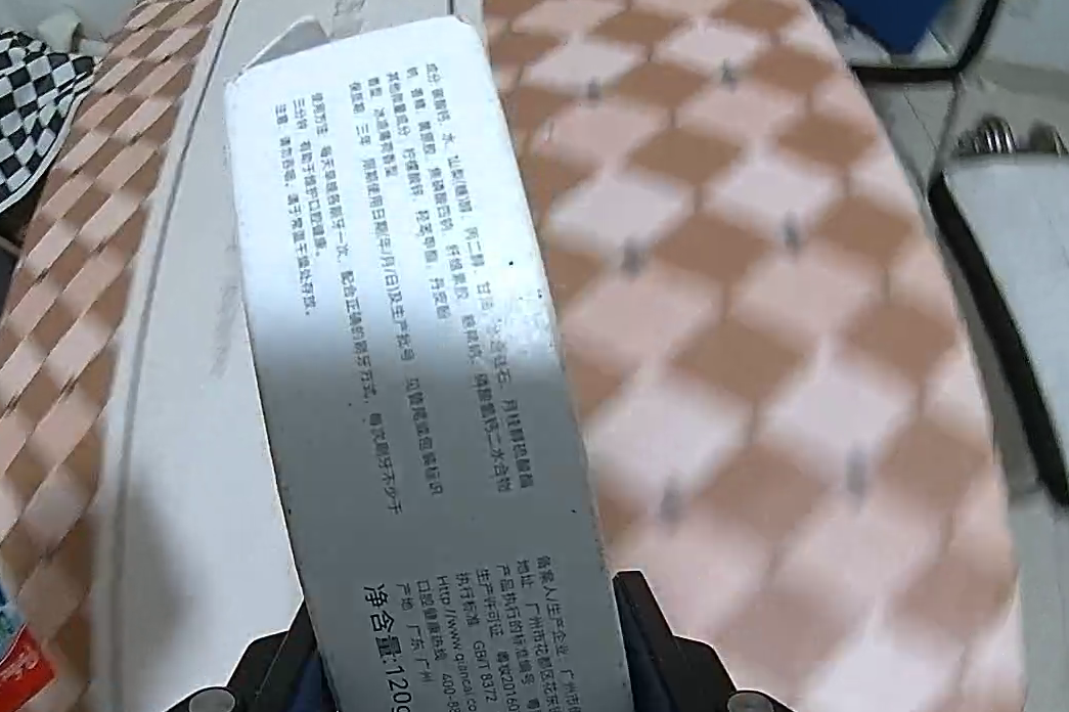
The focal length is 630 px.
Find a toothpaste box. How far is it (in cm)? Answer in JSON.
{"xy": [424, 441], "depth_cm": 9.4}
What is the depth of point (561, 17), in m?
0.397
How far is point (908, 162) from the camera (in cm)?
102.4
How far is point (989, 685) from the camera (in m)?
0.195
